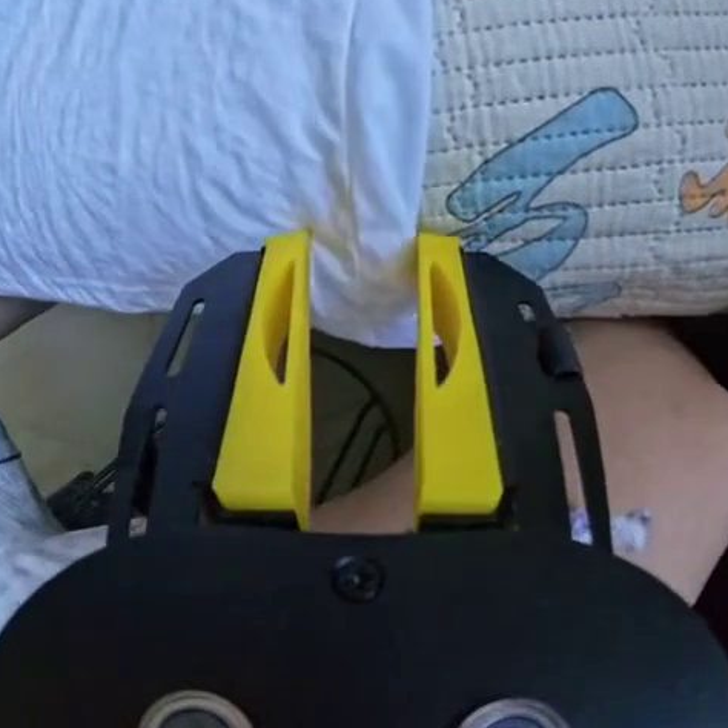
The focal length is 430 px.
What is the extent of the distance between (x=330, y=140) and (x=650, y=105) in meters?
0.128

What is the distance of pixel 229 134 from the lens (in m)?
0.163

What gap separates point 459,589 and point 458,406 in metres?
0.033

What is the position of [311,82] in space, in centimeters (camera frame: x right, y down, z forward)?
(-2.1, -11.1, 14.5)

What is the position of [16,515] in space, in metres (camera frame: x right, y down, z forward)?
(-0.306, 0.158, 0.313)

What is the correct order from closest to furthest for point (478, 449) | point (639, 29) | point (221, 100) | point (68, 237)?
point (478, 449) → point (639, 29) → point (221, 100) → point (68, 237)

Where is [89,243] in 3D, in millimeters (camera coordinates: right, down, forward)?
(-166, -64, 221)

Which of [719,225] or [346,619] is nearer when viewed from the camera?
[346,619]

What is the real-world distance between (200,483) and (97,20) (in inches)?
9.56

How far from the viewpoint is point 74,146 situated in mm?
185

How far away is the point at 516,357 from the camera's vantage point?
8.4 cm

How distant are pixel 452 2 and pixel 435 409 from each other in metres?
0.149

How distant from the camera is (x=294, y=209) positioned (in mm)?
173

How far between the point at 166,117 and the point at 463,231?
147 mm

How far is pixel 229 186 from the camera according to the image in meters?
0.175

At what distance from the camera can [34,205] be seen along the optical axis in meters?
0.212

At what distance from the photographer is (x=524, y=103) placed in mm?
132

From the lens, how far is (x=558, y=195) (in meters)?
0.148

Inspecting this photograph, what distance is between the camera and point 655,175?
13.3cm

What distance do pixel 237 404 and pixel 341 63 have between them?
0.457ft

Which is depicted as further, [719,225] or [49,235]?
[49,235]

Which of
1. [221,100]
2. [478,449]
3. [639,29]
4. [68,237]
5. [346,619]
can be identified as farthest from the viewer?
[68,237]

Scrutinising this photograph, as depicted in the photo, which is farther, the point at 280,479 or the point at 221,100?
the point at 221,100
